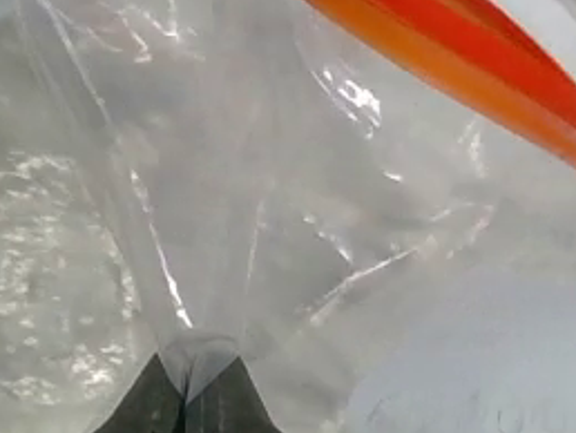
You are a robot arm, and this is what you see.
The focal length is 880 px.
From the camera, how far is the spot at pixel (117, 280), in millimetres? 415mm
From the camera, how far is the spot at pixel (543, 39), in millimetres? 423mm
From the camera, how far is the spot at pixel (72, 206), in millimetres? 418mm
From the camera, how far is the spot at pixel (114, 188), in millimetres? 417mm
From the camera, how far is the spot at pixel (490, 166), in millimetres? 416mm
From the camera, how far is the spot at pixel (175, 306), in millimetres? 414mm
